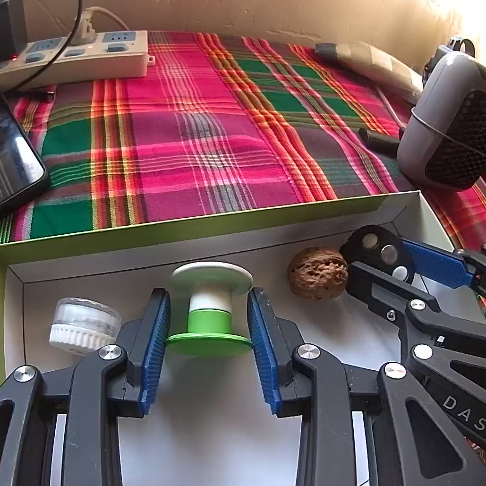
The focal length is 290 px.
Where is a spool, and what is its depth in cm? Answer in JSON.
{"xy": [212, 284], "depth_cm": 11.2}
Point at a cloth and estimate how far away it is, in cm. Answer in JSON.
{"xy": [230, 123], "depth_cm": 21.4}
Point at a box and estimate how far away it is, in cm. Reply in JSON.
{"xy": [212, 450], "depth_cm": 9.3}
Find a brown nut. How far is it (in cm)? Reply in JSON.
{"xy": [317, 271], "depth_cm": 12.5}
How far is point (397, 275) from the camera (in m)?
0.13
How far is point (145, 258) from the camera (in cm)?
12.8
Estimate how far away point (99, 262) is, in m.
0.12
